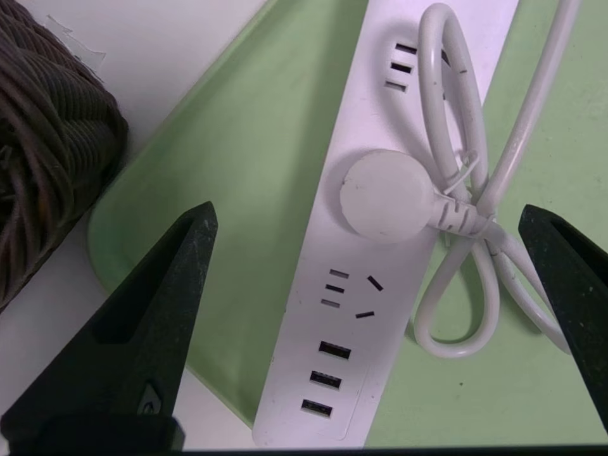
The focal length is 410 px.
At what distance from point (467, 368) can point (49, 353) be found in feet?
0.722

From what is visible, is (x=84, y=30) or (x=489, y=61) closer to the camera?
(x=489, y=61)

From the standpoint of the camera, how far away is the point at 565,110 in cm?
15.9

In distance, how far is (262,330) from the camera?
0.202m

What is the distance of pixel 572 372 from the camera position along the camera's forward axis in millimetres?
178

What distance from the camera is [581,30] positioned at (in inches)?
5.99

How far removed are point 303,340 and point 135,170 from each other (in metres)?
0.104

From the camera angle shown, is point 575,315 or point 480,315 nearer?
point 575,315

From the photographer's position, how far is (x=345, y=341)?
16.3cm

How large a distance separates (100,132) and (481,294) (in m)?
0.172

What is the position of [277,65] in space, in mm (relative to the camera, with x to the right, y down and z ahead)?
(-11, -69, 176)

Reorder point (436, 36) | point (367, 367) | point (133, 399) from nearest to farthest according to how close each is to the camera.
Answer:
1. point (133, 399)
2. point (436, 36)
3. point (367, 367)

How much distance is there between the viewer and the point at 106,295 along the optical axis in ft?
0.715

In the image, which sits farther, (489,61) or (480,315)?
(480,315)

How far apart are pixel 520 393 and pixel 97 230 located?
0.212m

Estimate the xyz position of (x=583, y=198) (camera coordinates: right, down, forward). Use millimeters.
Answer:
(119, -13, 163)

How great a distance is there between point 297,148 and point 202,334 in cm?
10.4

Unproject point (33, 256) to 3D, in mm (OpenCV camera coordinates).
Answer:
(-64, 7, 102)

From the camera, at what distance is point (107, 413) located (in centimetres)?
6.4

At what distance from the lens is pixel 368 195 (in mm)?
135

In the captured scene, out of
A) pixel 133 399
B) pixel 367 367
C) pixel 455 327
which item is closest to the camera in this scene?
pixel 133 399

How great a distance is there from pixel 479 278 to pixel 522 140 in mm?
62

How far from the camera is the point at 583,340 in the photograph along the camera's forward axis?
87mm
